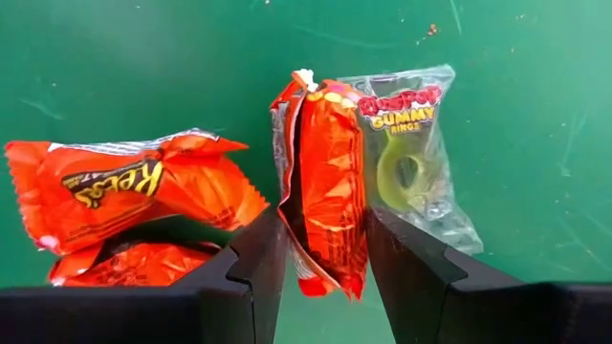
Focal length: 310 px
<question>How big is the sideways gap from the hand to the packet near (92, 187), and which way?</question>
<answer>left: 7.6 cm</answer>
